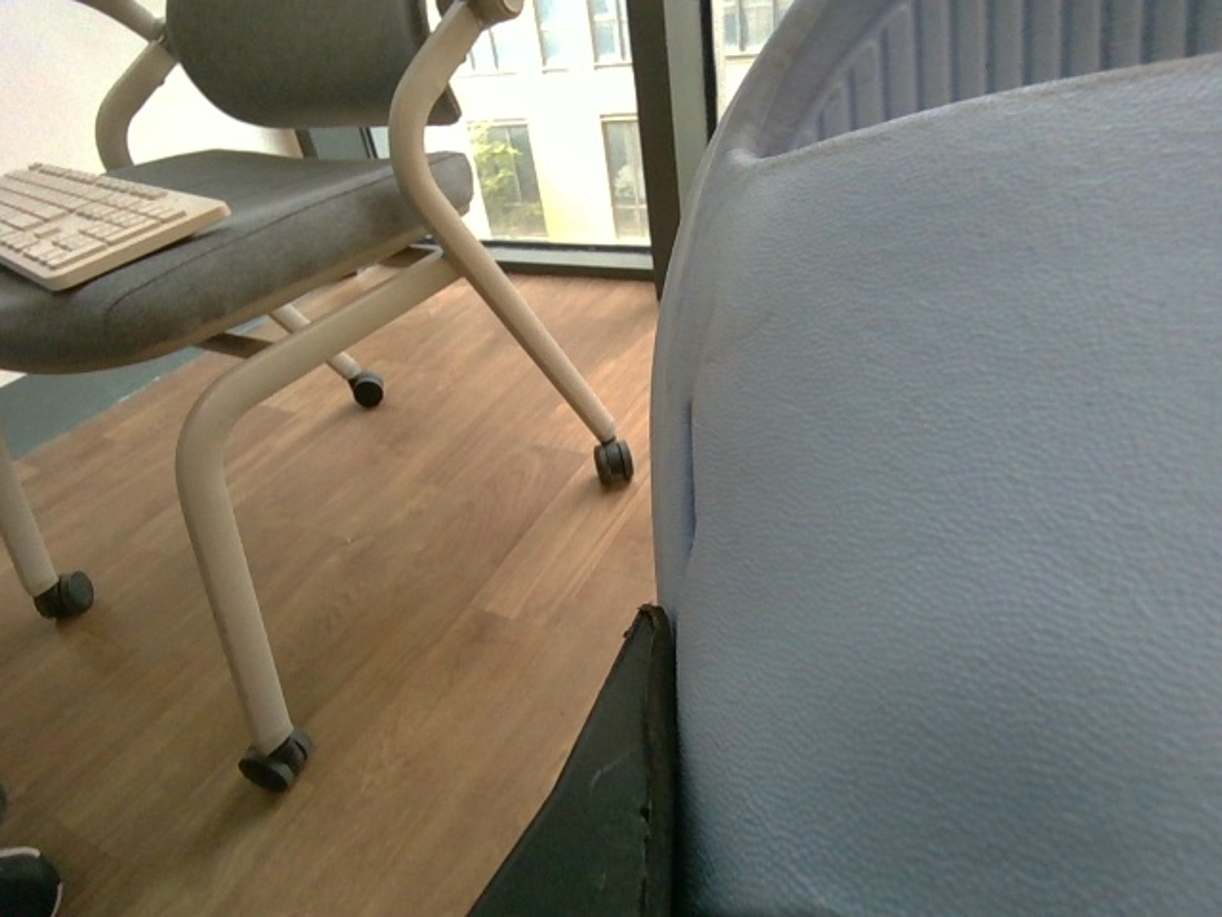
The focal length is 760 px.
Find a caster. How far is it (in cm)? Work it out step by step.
Position in the image: (273, 772)
Opposite edges: (258, 786), (294, 727)
Apparent size = sqrt((294 - 258)^2 + (786 - 727)^2) = 69 px
True size: about 6.4 cm
Depth = focal length * true size / apparent size = 760 * 6.4 / 69 = 70.5 cm
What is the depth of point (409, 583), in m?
0.898
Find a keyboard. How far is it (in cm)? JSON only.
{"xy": [73, 224], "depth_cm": 60.3}
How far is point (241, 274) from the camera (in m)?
0.592
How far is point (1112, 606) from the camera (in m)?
0.058
